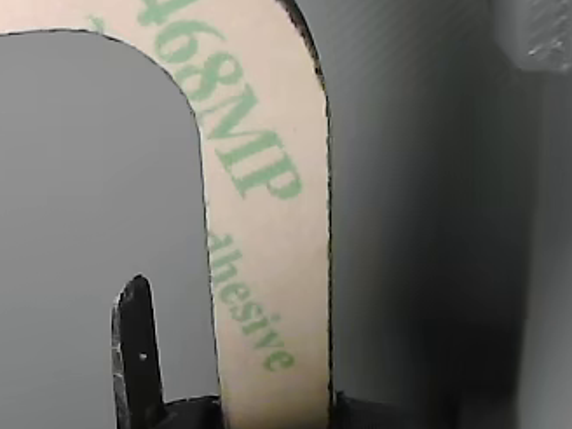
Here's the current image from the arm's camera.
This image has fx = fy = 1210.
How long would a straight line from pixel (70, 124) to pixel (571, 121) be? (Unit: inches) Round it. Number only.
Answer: 4
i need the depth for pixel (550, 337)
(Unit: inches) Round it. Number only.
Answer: 9
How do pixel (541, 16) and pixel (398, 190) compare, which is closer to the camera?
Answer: pixel (541, 16)
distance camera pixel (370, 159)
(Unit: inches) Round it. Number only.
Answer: 6
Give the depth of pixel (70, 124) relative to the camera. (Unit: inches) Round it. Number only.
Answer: 7
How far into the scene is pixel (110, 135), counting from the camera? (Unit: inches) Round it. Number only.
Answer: 7
